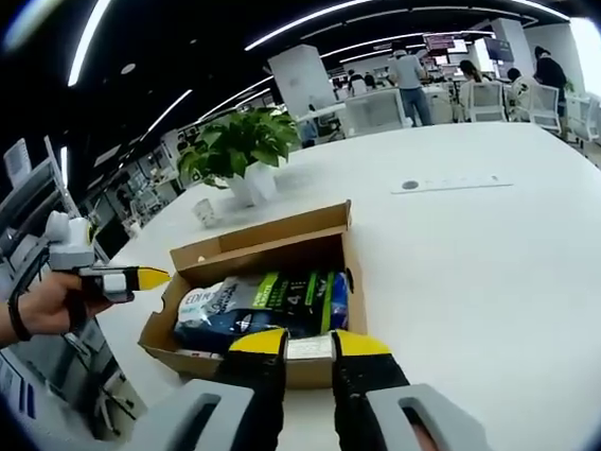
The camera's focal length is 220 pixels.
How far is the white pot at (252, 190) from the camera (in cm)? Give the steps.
Actual span ≈ 13.6 cm
Opposite edges: (236, 196), (272, 175)
Apparent span = sqrt((272 - 236)^2 + (196 - 175)^2) = 42 px
Depth = focal length * actual span / apparent span = 220 * 13.6 / 42 = 71.2 cm
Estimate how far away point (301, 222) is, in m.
0.429
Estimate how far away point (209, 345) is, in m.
0.234
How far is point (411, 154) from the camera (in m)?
0.618
